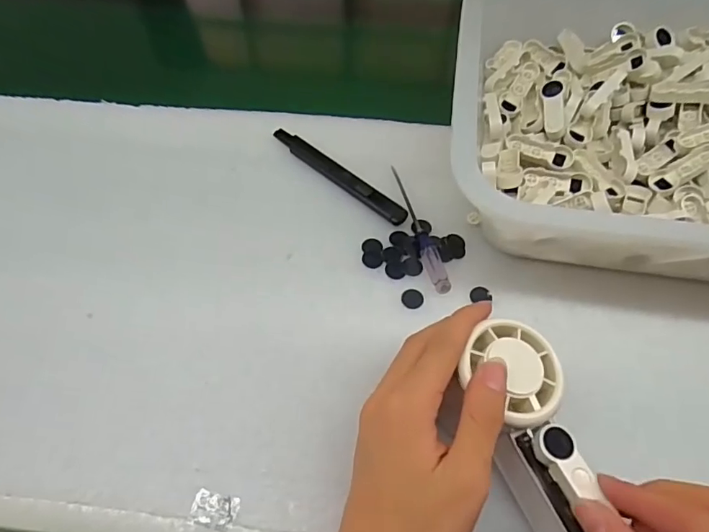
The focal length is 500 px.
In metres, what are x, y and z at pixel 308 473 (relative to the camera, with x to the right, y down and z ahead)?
(-0.027, 0.118, 0.286)

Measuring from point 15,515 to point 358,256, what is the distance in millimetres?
251

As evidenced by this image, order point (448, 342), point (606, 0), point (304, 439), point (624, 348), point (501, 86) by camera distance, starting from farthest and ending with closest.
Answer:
point (606, 0) > point (501, 86) > point (624, 348) > point (304, 439) > point (448, 342)

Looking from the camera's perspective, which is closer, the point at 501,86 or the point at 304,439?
the point at 304,439

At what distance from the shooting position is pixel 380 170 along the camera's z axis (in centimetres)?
40.1

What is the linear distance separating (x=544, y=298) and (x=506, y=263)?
0.04m

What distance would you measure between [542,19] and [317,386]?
0.38 m

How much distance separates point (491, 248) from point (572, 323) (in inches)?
3.02

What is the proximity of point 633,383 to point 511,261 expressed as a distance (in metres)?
0.11

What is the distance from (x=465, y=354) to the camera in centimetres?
25.7

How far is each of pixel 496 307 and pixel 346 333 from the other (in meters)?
0.10

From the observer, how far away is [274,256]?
36.6cm

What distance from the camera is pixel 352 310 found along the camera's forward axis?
0.34m

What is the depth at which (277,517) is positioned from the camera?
27.1 cm

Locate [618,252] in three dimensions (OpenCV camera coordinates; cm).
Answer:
(17.6, -0.9, 33.3)

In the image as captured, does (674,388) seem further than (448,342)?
Yes

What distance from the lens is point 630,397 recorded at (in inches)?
12.26

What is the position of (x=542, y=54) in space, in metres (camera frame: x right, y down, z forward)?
(0.161, -0.181, 0.429)

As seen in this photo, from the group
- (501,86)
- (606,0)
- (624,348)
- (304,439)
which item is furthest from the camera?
(606,0)

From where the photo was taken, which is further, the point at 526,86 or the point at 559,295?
the point at 526,86

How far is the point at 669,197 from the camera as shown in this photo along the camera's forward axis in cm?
36.0

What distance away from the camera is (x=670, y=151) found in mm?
371

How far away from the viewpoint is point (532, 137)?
1.255 feet
